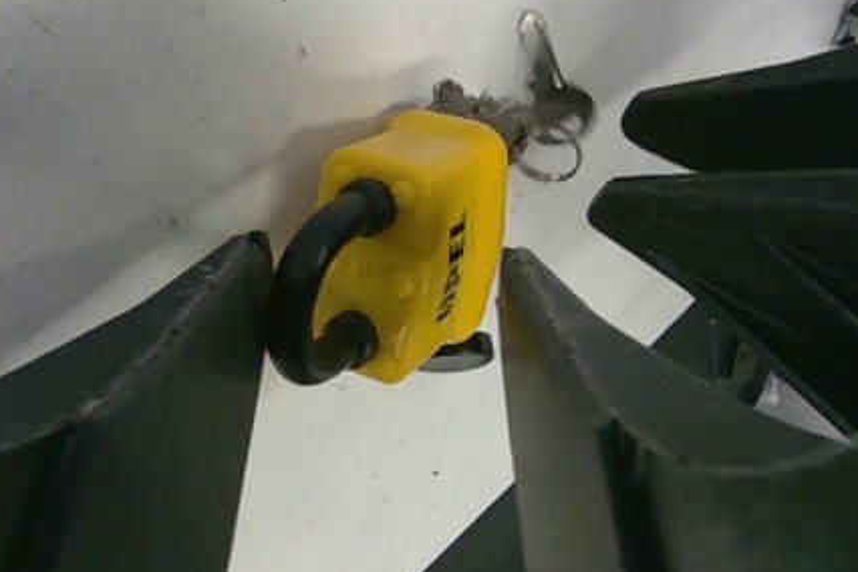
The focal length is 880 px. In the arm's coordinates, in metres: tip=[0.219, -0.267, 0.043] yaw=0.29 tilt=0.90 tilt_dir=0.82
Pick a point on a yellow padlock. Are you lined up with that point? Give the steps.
Yellow padlock: pixel (387, 264)
Where the gripper would land if it went straight down: (349, 242)
Error right in the picture ~ 0.007 m
Error up in the picture ~ -0.007 m
Picture right, in the arm's axes = (cos(yaw), sin(yaw)) = (cos(0.29), sin(0.29)) = (0.958, 0.286)
Picture up, in the arm's axes = (-sin(yaw), cos(yaw)) = (-0.286, 0.958)
Move = error right * picture right + error up * picture up = 0.007 * (0.958, 0.286) + (-0.007) * (-0.286, 0.958) = (0.009, -0.005) m
Target = tip + move = (0.219, -0.267) + (0.009, -0.005) = (0.228, -0.272) m
Length of the move = sqrt(0.009**2 + (-0.005)**2) = 0.010 m
Lined up (within 0.02 m)? 0.010 < 0.02, so yes
